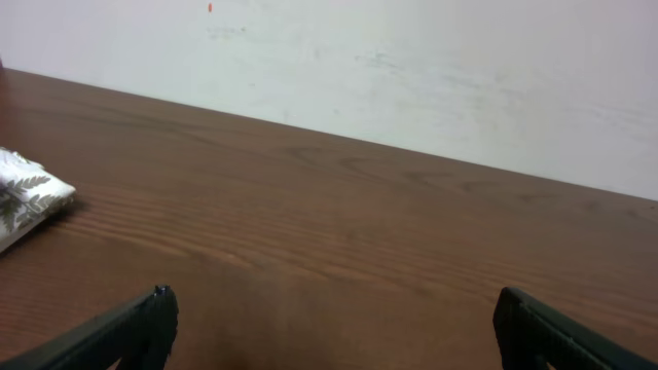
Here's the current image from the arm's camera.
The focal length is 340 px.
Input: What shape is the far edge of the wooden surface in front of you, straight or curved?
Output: The far edge of the wooden surface is straight.
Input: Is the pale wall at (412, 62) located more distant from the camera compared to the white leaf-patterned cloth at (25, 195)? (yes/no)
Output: Yes.
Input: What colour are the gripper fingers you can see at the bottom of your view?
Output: Black
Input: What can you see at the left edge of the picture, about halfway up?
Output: It looks like part of a white cloth with a leaf pattern.
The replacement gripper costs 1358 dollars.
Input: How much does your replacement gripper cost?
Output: 1358 dollars
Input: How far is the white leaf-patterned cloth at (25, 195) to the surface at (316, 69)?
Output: Roughly 42.6 centimeters in a straight line.
